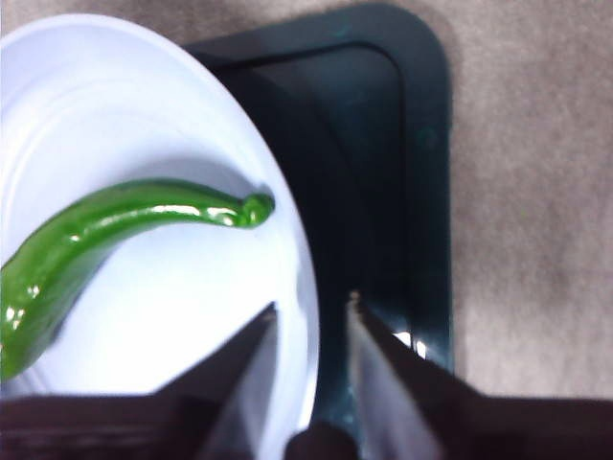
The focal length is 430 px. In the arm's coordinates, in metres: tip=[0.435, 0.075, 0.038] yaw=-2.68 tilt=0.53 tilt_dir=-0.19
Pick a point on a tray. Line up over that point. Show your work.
Tray: pixel (392, 181)
Spot straight below the gripper: (313, 312)
Error right in the picture ≈ 0.020 m
Error up in the picture ≈ 0.042 m
Picture right, in the arm's axes = (cos(yaw), sin(yaw)) = (cos(-2.68), sin(-2.68)) = (-0.895, -0.445)
Picture up, in the arm's axes = (-sin(yaw), cos(yaw)) = (0.445, -0.895)
Move = error right × picture right + error up × picture up = 0.020 × (-0.895, -0.445) + 0.042 × (0.445, -0.895) = (0.001, -0.046) m
Target = tip + move = (0.435, 0.075) + (0.001, -0.046) = (0.436, 0.029) m
Distance to move = √(0.001² + (-0.046)²) = 0.046 m
Lined up already (within 0.02 m)? 0.046 ≥ 0.02, so no
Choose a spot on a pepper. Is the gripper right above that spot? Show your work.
Pepper: pixel (115, 235)
Spot straight below the gripper: (313, 312)
Error right in the picture ≈ -0.074 m
Error up in the picture ≈ 0.021 m
Picture right, in the arm's axes = (cos(yaw), sin(yaw)) = (cos(-2.68), sin(-2.68)) = (-0.895, -0.445)
Picture up, in the arm's axes = (-sin(yaw), cos(yaw)) = (0.445, -0.895)
Move = error right × picture right + error up × picture up = -0.074 × (-0.895, -0.445) + 0.021 × (0.445, -0.895) = (0.076, 0.014) m
Target = tip + move = (0.435, 0.075) + (0.076, 0.014) = (0.511, 0.089) m
Distance to move = √(0.076² + 0.014²) = 0.077 m
Lined up (within 0.02 m)? 0.077 ≥ 0.02, so no
